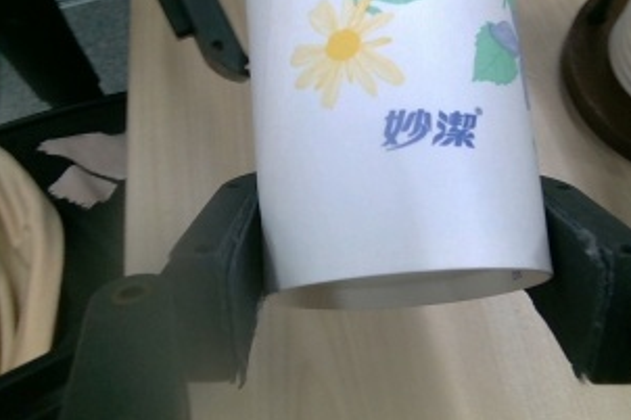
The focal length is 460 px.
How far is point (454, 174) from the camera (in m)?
0.062
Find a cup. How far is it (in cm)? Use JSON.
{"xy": [400, 182], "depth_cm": 6.1}
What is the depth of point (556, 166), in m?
0.188
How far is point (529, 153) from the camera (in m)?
0.072
